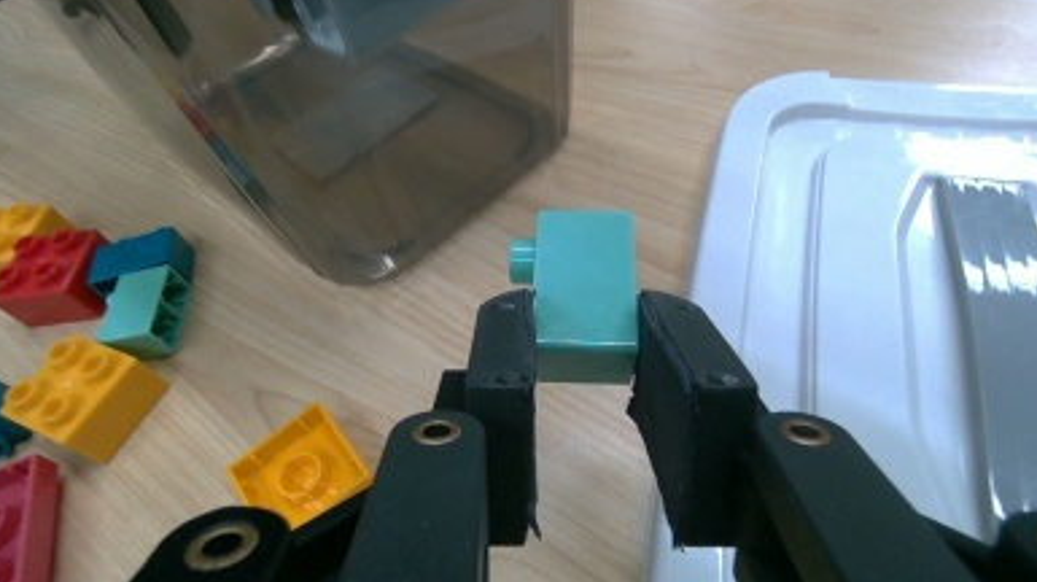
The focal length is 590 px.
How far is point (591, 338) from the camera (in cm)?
9.8
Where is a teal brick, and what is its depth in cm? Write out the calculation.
Position in the image: (575, 260)
Edges: (534, 296), (637, 296)
Size in pixels = 637 - 534 = 103 px
Actual size ≈ 1.8 cm
Distance from the camera = focal length * actual size / size in pixels = 590 * 1.8 / 103 = 10.3 cm
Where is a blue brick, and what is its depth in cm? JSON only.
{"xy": [154, 249], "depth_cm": 22.4}
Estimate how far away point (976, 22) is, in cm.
26.2
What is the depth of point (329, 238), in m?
0.188
